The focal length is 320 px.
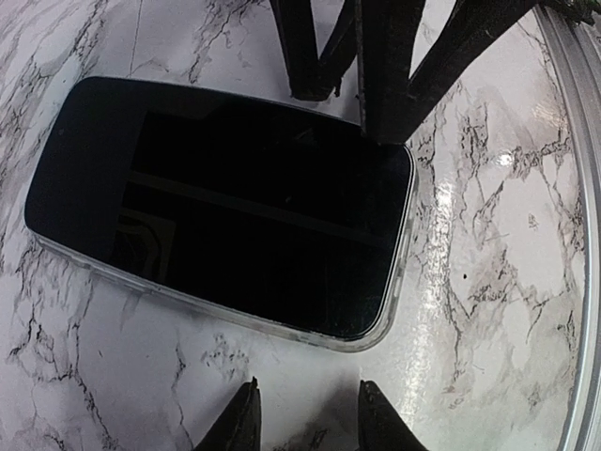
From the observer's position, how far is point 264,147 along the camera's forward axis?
0.101 meters

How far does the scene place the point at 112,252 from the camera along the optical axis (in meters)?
0.093

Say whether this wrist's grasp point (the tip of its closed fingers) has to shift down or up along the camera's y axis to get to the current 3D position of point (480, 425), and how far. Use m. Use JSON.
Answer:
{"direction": "down", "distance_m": 0.020}

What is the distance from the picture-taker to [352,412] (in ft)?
0.312

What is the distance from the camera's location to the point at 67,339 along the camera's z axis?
0.326ft

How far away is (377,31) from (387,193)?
52 millimetres

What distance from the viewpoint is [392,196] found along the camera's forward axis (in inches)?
3.93

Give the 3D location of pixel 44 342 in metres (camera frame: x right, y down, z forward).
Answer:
(-0.112, 0.047, 0.098)

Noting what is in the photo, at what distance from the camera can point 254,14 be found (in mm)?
147

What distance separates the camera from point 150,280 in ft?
0.302

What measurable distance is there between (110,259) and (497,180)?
15.4 centimetres

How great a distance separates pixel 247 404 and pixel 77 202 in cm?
9.1

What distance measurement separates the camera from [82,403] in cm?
9.2

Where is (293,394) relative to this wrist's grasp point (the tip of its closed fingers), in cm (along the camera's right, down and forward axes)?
(-0.5, 0.1, 0.4)

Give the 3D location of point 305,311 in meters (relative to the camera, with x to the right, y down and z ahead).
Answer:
(0.000, 0.024, 0.092)

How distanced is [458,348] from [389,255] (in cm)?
4.6

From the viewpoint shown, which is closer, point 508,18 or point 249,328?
point 508,18

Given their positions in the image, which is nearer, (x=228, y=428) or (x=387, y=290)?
(x=228, y=428)

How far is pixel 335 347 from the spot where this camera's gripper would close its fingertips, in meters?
0.019

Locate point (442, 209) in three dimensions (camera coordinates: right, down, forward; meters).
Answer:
(0.053, -0.009, 0.115)

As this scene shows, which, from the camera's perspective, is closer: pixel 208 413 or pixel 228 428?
pixel 228 428

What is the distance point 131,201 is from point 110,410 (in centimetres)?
8.0

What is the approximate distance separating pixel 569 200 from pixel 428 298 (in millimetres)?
94

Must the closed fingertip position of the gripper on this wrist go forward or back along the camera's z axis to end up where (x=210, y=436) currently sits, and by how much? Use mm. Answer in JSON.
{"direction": "back", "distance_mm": 31}

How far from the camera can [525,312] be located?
0.339 ft
